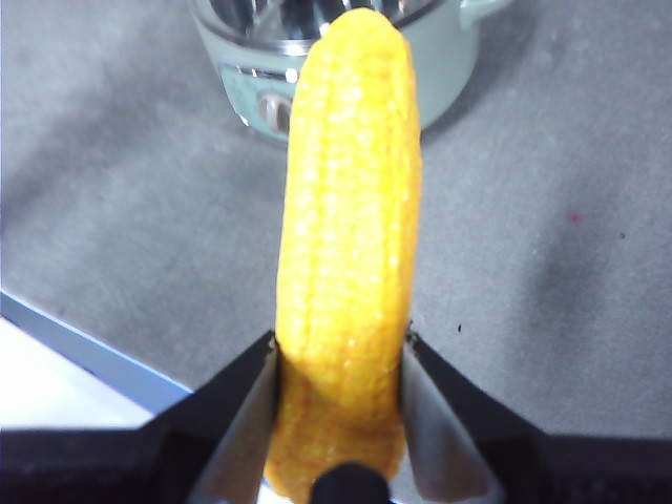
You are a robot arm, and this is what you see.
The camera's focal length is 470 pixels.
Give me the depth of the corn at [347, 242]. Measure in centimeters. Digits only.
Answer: 11.3
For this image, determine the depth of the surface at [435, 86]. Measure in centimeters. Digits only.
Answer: 38.1
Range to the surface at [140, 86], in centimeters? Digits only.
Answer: 53.8
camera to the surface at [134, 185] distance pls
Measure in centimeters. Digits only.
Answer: 47.6
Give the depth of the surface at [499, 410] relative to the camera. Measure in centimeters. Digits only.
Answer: 9.0
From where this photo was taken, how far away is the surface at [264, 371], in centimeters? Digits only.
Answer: 10.4
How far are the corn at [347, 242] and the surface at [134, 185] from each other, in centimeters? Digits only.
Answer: 42.4
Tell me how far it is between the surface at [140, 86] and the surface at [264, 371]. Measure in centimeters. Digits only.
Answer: 52.7
